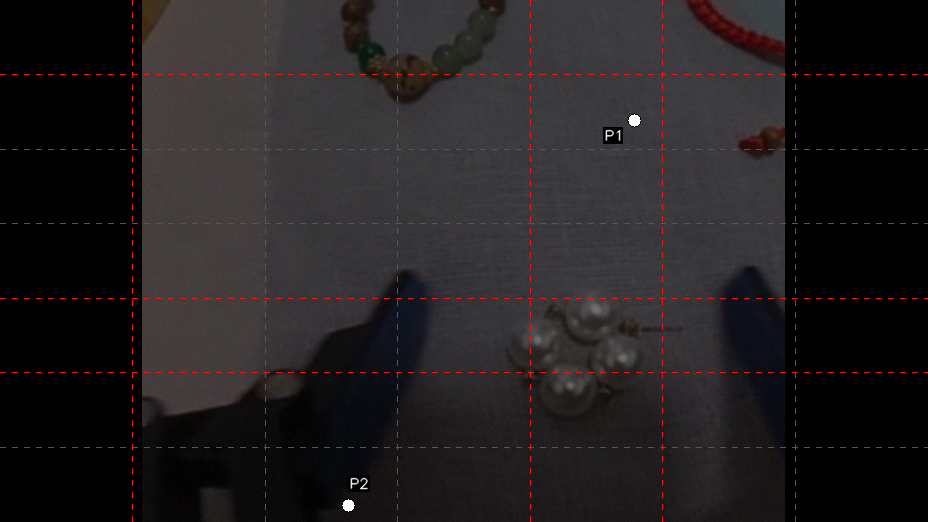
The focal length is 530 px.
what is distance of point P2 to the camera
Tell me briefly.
Estimated at 105 millimeters.
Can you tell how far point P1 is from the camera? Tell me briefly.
Around 127 millimeters.
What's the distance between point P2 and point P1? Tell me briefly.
About 115 millimeters apart.
